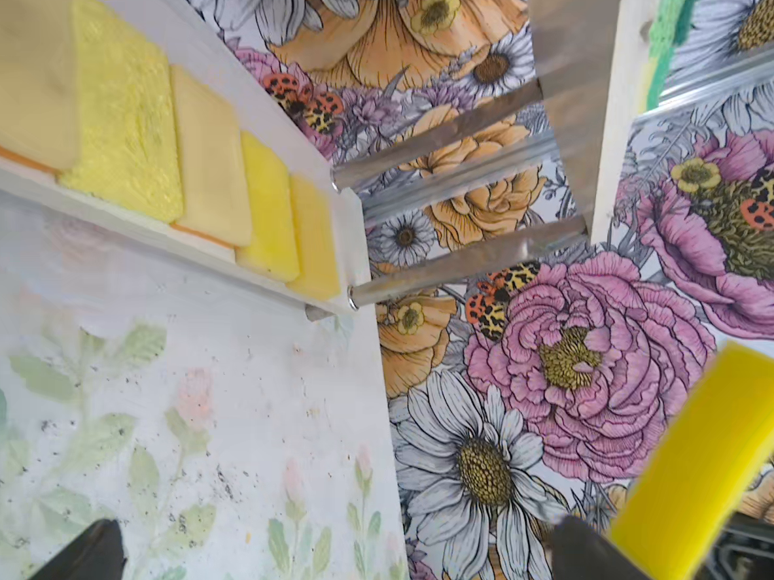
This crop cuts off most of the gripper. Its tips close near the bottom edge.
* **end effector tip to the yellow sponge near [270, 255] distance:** 11.7 in
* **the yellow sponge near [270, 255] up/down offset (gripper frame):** down 2.0 in
